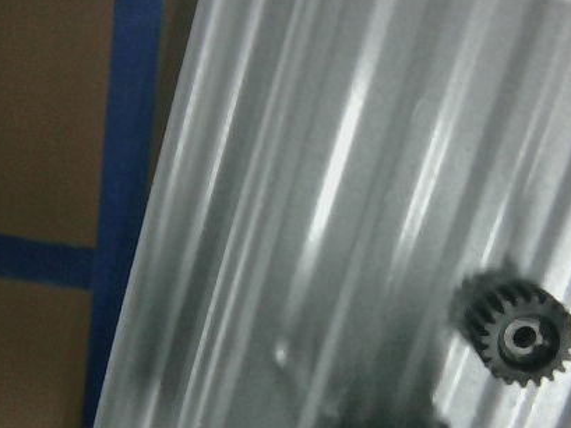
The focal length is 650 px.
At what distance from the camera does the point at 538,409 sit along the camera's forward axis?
0.147m

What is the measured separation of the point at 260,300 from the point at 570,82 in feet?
0.271

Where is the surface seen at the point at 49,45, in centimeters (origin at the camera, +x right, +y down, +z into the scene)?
(-4.9, -3.5, 14.3)

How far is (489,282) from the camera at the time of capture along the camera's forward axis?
143mm

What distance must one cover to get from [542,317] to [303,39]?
0.077 meters

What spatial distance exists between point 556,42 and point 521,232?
41 millimetres

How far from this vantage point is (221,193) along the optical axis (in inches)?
5.64

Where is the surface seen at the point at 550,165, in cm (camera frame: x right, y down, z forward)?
(5.8, -1.1, 13.9)

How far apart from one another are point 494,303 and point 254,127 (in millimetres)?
64

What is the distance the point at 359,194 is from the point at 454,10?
0.043 m

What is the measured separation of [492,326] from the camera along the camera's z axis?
132 mm

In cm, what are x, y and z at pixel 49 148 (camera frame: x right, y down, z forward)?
(-5.0, -1.4, 14.6)

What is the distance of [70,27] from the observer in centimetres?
14.2

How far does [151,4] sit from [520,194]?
0.088m

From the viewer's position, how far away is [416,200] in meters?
0.141

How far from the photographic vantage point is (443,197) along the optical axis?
14.1cm

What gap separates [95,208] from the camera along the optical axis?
0.147 metres

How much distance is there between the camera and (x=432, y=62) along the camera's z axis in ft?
0.450
